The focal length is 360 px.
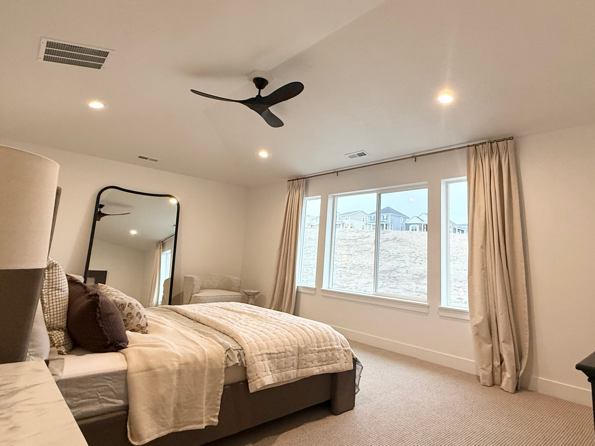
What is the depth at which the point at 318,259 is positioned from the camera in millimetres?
5701

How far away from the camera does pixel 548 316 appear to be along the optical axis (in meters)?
3.10

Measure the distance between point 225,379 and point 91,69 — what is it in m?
2.94

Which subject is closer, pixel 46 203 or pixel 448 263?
pixel 46 203

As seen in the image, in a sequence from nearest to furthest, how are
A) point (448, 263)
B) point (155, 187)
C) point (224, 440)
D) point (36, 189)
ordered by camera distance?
point (36, 189)
point (224, 440)
point (448, 263)
point (155, 187)

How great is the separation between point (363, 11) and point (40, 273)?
94.7 inches

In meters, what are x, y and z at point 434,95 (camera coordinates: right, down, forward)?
(1.29, -1.19, 3.12)

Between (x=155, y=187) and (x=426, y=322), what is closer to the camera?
(x=426, y=322)

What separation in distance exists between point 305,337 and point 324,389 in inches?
18.1

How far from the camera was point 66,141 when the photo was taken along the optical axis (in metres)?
5.10

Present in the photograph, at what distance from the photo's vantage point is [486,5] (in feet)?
6.96

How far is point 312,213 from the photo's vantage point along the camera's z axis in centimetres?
607

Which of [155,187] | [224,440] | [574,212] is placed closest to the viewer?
[224,440]

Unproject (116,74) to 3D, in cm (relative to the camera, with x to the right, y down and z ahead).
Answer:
(-167, -140, 344)

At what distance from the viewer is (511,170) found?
3.33 m

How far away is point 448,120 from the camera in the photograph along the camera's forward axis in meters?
3.44

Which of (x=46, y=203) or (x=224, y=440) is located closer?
(x=46, y=203)

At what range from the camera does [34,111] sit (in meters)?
4.24

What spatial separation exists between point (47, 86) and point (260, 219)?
381 cm

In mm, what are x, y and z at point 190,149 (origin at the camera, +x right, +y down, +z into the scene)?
(-1528, -1103, 5361)

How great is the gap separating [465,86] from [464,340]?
2585mm

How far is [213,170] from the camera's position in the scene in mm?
6250

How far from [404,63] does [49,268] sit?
2890 millimetres
